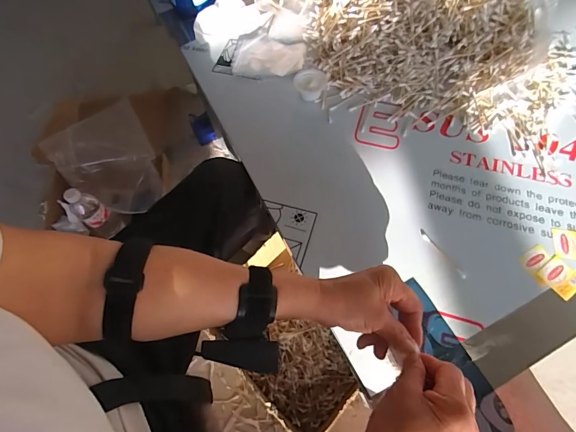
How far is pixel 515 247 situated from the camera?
464 mm

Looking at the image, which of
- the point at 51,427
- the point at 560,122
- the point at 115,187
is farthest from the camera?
the point at 115,187

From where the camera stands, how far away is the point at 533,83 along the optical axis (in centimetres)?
55.4

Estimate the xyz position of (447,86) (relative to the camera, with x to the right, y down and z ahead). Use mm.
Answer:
(258, -211, 555)

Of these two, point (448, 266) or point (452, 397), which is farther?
point (448, 266)

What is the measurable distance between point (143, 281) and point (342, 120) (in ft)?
1.329

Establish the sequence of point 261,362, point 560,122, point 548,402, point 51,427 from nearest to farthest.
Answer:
point 51,427, point 261,362, point 560,122, point 548,402

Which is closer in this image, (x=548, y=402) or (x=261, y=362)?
(x=261, y=362)

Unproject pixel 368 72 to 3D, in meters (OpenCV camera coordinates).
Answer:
(0.135, -0.244, 0.580)

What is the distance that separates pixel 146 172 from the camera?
3.326 ft

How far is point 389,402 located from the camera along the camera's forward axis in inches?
11.94

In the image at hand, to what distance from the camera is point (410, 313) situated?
0.354 meters

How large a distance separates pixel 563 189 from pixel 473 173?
120mm

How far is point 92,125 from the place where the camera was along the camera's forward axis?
1030 millimetres

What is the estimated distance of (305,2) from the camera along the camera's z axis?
0.655 metres

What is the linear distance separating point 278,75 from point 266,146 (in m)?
0.134

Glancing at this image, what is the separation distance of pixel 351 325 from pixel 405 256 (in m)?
0.174

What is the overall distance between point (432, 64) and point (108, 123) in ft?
3.031

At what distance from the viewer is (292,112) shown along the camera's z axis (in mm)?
581

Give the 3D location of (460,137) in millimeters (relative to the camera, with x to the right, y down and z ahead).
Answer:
(267, -123, 536)

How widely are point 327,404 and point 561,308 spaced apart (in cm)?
50.3

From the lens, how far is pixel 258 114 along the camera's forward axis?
59.6 cm

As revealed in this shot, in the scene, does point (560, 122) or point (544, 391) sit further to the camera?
point (544, 391)
